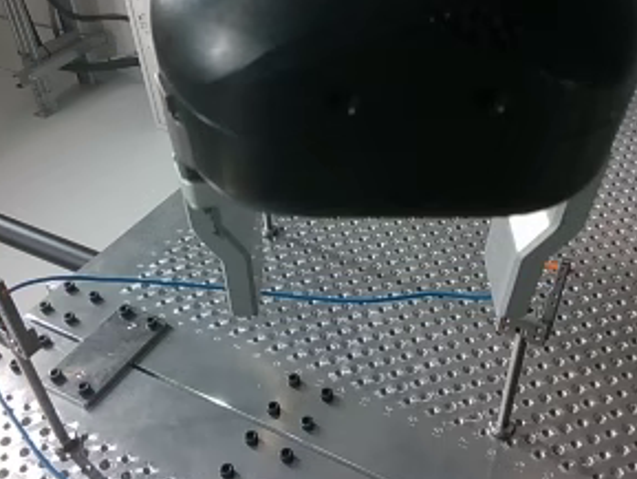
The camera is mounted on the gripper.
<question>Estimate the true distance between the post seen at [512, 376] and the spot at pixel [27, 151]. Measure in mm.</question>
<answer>I get 2120 millimeters.</answer>
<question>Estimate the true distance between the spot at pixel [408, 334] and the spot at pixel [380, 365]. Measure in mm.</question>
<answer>I get 42 millimeters.</answer>
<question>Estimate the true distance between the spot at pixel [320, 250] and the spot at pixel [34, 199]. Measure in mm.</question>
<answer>I get 1611 millimeters.</answer>
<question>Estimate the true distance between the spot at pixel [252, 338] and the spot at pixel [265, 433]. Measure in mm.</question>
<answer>I get 97 millimeters.</answer>
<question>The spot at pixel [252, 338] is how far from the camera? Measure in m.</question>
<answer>I'd say 0.569 meters.</answer>
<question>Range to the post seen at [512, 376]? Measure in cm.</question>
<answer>44.9 centimeters or so.</answer>
